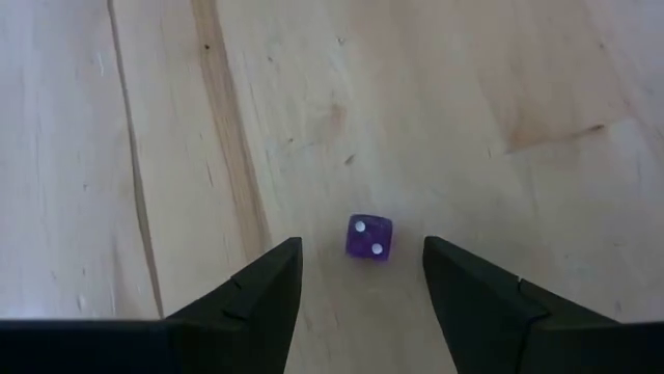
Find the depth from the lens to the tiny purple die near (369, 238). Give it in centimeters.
about 10.2 centimeters
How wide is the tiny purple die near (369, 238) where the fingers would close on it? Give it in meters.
about 0.014 meters
